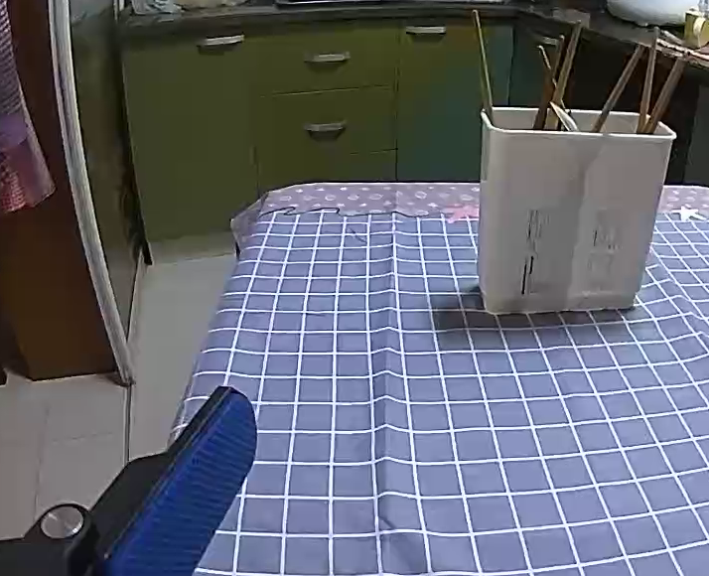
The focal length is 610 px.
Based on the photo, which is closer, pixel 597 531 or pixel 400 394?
pixel 597 531

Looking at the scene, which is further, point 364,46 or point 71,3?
point 364,46

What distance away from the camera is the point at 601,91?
1.464 metres

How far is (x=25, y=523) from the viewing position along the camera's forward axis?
3.724ft

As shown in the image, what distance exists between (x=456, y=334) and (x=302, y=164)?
157.1 centimetres

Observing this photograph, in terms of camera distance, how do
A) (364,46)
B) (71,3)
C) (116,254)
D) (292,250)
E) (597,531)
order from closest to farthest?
1. (597,531)
2. (292,250)
3. (71,3)
4. (116,254)
5. (364,46)

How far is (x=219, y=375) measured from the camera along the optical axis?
44.1 cm

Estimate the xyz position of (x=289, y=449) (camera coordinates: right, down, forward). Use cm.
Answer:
(-4.4, 10.2, 38.0)

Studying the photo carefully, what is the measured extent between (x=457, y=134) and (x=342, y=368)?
172.2cm

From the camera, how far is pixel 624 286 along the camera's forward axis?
0.471 metres

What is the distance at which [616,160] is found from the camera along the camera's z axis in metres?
0.409

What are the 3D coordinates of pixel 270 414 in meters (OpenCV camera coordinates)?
(-0.059, 0.085, 0.407)

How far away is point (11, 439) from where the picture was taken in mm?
1342

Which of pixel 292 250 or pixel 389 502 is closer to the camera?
pixel 389 502

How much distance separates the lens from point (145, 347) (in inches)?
65.53

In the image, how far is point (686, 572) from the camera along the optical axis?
26.8 cm

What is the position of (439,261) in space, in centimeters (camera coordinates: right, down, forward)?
(8.0, -2.5, 57.2)

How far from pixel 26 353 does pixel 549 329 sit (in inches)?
57.96

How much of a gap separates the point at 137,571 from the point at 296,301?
0.443 metres

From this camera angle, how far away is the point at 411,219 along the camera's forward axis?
0.648 meters

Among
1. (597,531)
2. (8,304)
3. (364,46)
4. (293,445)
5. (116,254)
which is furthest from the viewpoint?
(364,46)

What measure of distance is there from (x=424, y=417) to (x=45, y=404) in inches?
54.73

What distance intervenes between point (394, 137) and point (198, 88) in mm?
668
